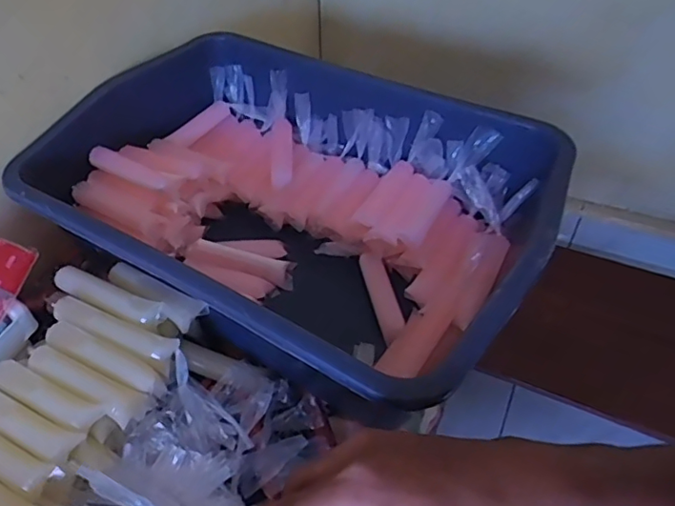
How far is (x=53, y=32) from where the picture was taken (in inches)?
21.36

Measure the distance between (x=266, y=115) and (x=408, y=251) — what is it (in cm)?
27.6

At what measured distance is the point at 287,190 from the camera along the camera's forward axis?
2.120 ft

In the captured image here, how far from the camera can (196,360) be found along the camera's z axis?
521 millimetres

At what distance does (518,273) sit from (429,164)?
0.234 meters

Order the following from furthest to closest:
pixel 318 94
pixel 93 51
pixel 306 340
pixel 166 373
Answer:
pixel 318 94 → pixel 93 51 → pixel 166 373 → pixel 306 340

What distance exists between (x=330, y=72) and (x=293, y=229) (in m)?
0.188

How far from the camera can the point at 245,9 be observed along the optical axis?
1068mm

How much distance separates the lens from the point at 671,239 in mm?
1114

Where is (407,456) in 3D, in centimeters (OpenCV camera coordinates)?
(3.9, 11.6, 32.4)

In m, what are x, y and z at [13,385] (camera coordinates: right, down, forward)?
(-0.268, 0.110, 0.436)

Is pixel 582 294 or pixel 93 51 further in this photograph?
pixel 582 294

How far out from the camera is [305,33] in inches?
44.82

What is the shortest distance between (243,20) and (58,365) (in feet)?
2.788

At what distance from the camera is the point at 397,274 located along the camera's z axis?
2.014 ft

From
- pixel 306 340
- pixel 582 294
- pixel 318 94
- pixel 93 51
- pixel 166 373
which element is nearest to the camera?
pixel 306 340

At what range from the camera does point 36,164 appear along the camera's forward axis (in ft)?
1.820

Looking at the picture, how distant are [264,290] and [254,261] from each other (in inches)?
1.50

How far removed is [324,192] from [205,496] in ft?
1.150

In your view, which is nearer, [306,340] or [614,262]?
[306,340]

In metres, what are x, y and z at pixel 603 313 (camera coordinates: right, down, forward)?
(0.467, 0.105, 1.043)

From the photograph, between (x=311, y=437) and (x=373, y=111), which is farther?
(x=373, y=111)

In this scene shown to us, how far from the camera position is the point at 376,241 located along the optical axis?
1.978ft
